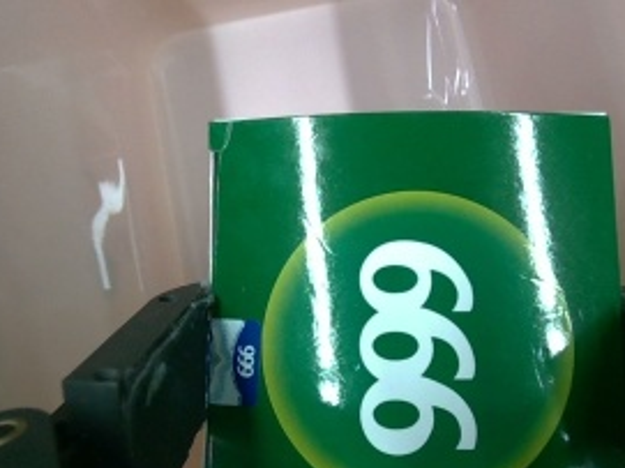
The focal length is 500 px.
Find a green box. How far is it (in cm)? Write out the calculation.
Position in the image: (413, 227)
Endpoints: (247, 333), (619, 333)
Size in pixels = 619 - 247 = 372 px
True size ≈ 6.4 cm
Distance from the camera = focal length * true size / size in pixels = 500 * 6.4 / 372 = 8.6 cm
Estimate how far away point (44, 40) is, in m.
0.152
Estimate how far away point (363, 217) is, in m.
0.087
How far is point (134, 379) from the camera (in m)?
0.065
